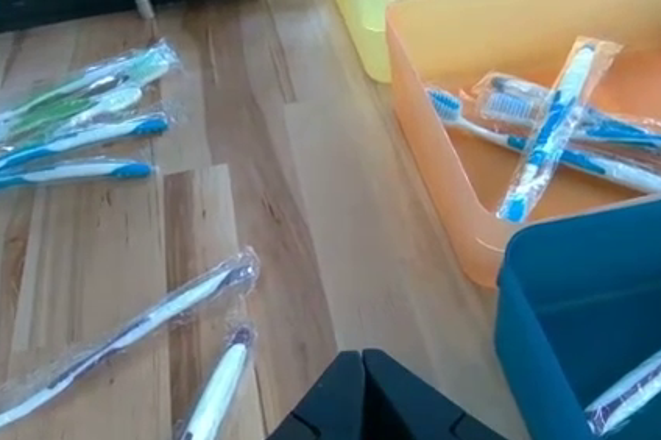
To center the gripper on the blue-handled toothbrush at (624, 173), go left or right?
right
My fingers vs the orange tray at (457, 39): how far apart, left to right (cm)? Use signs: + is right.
8.1
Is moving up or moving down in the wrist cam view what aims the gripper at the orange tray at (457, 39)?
up
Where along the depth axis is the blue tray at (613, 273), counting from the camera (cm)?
24.7
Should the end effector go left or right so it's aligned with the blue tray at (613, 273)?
right
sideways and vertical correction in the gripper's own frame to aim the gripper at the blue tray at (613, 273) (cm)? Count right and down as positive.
(13.3, 2.8)
